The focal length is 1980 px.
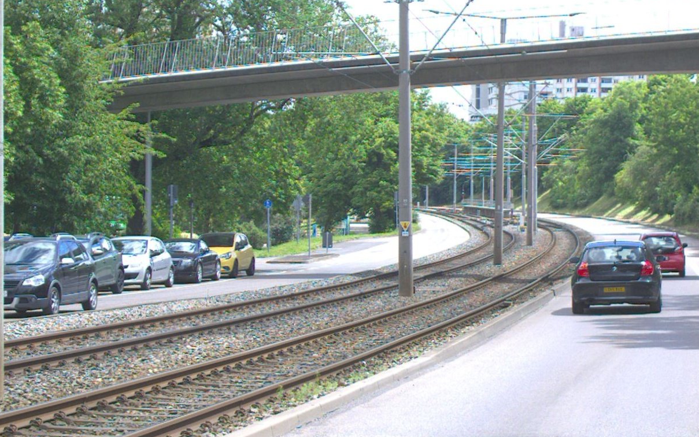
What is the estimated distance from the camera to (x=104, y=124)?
5835 centimetres

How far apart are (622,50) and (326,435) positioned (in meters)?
50.0

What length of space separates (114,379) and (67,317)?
1118 centimetres

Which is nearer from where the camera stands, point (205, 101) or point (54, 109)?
point (54, 109)

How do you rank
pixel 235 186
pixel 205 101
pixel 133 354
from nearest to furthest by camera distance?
pixel 133 354, pixel 205 101, pixel 235 186

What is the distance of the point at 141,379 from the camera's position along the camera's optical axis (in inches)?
880

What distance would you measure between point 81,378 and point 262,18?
174ft

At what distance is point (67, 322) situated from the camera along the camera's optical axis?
3178cm

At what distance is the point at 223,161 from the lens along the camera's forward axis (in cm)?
7703

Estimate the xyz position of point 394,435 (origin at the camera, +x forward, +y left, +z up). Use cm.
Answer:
(1502, -34, -164)

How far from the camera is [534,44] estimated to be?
2505 inches

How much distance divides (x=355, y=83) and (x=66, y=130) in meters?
13.1

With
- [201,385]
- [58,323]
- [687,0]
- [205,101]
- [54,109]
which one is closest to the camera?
[201,385]

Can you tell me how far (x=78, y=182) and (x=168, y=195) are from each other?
1295cm

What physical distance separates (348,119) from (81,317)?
4609cm

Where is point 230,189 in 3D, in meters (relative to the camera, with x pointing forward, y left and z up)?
(78.69, 4.71, 1.12)

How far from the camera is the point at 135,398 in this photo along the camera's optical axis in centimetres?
1946

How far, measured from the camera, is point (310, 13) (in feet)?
240

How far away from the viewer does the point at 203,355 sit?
26445 mm

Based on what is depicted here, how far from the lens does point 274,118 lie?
78.3m

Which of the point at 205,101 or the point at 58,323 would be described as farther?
the point at 205,101

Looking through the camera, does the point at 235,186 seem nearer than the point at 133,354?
No

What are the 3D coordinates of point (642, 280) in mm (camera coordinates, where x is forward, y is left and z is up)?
(37078, -5480, -1153)
